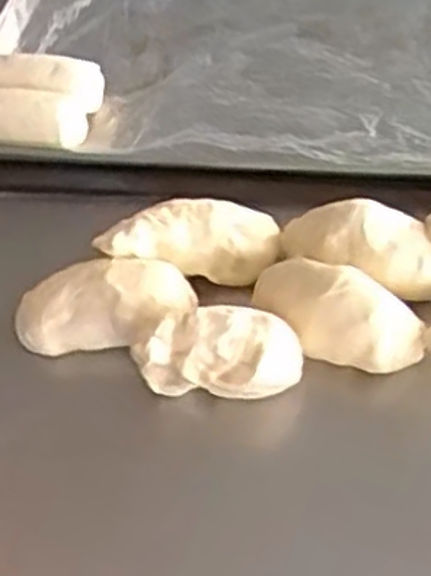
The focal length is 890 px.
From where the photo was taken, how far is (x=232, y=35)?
0.879 metres

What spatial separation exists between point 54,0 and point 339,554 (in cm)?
63.0

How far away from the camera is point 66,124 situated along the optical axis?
760 mm

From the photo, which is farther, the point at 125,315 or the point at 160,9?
the point at 160,9

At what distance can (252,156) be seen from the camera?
737 millimetres

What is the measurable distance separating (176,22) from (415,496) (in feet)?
1.787

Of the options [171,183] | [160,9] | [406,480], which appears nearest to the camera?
[406,480]

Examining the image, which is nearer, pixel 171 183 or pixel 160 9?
pixel 171 183

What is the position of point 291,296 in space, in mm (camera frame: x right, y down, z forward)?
(51, 6, 587)

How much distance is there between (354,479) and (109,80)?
1.498 feet

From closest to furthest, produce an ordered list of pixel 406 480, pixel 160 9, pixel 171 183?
pixel 406 480 → pixel 171 183 → pixel 160 9

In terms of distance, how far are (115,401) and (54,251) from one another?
0.194 meters

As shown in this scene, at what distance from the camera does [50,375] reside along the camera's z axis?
651 millimetres

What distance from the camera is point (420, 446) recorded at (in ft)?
1.928

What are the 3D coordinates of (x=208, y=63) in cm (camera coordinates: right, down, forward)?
(-0.6, -21.6, 84.8)

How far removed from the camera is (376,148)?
74.6cm

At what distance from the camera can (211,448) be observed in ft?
2.015

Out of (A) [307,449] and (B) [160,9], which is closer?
(A) [307,449]

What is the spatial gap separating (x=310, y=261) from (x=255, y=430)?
122mm

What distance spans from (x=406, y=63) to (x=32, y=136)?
351 millimetres

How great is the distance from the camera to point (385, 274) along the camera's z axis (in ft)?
2.000

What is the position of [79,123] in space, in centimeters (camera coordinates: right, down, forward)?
(-11.8, -14.4, 77.8)

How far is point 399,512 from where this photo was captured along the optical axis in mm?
583
